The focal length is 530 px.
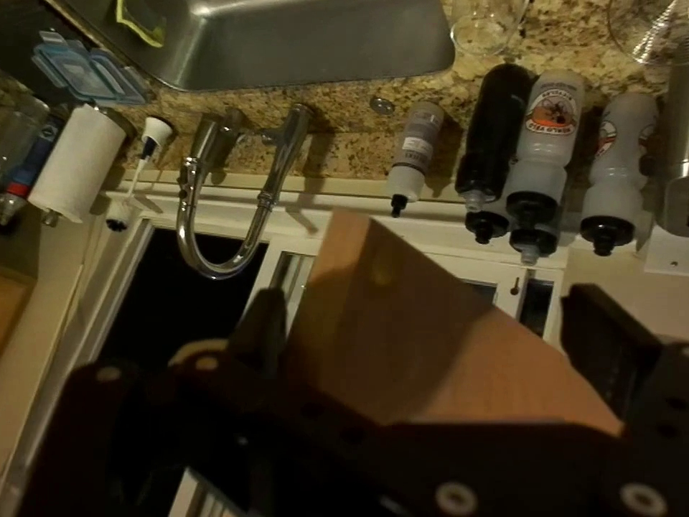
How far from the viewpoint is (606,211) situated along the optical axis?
0.73 m

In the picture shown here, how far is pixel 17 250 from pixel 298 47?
108.6 cm

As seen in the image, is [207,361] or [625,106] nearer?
[207,361]

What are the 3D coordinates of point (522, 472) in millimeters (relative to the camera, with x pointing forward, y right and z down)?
(85, 28, 34)

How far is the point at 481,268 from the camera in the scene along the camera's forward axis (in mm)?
969

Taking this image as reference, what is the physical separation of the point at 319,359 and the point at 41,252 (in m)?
1.66

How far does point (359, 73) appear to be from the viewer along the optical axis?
984 millimetres

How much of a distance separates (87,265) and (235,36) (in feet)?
2.43

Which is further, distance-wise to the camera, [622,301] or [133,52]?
[133,52]

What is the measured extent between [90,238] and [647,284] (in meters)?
1.35

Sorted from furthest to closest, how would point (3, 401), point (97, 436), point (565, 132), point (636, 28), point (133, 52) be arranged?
point (3, 401) → point (133, 52) → point (565, 132) → point (636, 28) → point (97, 436)

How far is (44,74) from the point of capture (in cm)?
132.1

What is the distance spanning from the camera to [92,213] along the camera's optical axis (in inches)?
58.75

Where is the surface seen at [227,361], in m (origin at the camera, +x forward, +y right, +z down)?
(0.111, -0.025, 0.022)

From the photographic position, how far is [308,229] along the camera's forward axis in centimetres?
117.8

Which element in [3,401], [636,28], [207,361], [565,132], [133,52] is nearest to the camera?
[207,361]

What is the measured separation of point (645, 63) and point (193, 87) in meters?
0.92

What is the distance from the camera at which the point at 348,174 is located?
43.58 inches

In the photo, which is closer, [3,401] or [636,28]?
[636,28]

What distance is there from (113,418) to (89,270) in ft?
4.89

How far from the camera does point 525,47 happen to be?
769mm

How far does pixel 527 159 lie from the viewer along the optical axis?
75.9cm

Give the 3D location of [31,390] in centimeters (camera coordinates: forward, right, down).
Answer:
(134.4, -81.4, 34.5)
